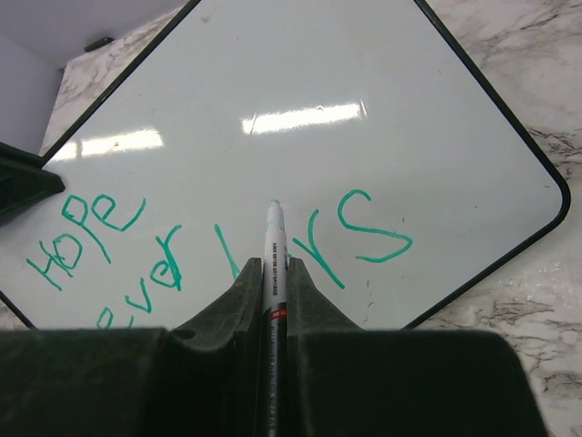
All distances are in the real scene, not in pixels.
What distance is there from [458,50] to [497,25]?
17.7 centimetres

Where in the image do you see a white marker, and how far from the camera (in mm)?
(274, 246), 147 mm

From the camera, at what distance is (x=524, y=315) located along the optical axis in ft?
0.894

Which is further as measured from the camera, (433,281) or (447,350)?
(433,281)

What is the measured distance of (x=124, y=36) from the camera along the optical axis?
2.266 ft

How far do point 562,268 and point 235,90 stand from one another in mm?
281

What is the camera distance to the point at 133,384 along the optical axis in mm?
32

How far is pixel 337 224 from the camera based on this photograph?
26.5cm

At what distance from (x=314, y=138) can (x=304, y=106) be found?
0.079 ft

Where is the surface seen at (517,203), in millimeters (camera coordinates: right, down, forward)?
(151, -11, 237)

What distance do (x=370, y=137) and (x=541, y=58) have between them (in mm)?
212

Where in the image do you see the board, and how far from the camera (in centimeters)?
(300, 82), 25.0 centimeters

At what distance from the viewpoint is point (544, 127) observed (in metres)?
0.306

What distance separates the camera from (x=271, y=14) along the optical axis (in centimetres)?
24.4

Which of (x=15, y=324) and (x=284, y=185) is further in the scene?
(x=15, y=324)

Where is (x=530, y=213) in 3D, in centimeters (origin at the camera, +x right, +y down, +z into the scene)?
(16.0, -0.5, 23.8)

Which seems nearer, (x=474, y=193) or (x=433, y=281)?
(x=474, y=193)

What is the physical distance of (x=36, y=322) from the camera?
1.028 ft

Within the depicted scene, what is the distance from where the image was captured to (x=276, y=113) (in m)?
0.258
